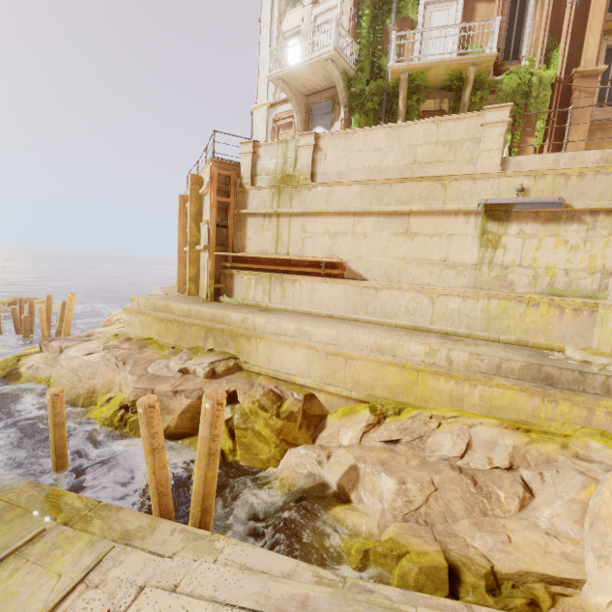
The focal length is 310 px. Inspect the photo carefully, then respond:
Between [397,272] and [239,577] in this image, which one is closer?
[239,577]

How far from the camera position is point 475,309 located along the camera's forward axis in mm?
7897

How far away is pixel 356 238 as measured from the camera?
9.38 metres

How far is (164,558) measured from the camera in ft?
14.0

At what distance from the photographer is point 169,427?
7.73 m

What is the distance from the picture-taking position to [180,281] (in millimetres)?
16197

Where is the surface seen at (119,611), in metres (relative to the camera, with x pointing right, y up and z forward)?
(-2.18, -3.57, 3.61)

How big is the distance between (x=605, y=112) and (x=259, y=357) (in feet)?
56.0

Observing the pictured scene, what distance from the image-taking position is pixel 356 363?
7.48m

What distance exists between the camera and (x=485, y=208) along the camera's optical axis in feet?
24.9

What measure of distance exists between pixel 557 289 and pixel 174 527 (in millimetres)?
9084

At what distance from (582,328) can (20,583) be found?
1075 centimetres

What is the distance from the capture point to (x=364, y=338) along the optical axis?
7482 mm

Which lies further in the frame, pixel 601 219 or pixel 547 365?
pixel 601 219

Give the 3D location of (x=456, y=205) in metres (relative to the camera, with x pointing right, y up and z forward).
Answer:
(3.89, 2.59, 7.98)

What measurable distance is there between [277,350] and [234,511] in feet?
12.3

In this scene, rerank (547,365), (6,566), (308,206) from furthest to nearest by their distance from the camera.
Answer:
(308,206), (547,365), (6,566)

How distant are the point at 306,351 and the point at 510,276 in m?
5.41

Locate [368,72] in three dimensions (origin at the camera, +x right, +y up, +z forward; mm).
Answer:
(2660, 9928, 13136)

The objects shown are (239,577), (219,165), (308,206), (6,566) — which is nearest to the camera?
(239,577)

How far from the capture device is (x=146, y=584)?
12.8ft

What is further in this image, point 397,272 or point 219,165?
point 219,165

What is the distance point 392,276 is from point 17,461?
35.7 ft
